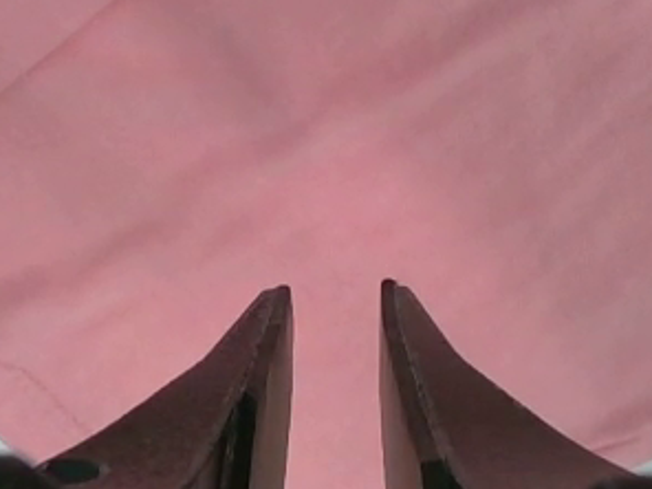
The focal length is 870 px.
Input: Please report the distance between the lens and the spot at pixel x=547, y=285. Answer in centimeters.
Output: 20.7
Input: From where this photo was taken, how far away is the spot at pixel x=646, y=353, in centimeters?
Output: 21.6
Input: Can you estimate how far the spot at pixel x=179, y=157 is from the spot at pixel x=71, y=278, in centimeters?
Output: 4.7
Input: Could you tell me how far apart the spot at pixel x=547, y=285 and the spot at pixel x=375, y=388 really are, in centimeters?
Output: 5.4
Input: Looking at this photo, what's the depth of the spot at pixel x=179, y=157, in centimeters?
Output: 19.5
Input: Of the spot at pixel x=375, y=388 and the spot at pixel x=335, y=113, which has the smaller depth?
Output: spot at pixel x=335, y=113
Input: Range to the spot at pixel x=71, y=278, in centimeters?
Output: 21.8
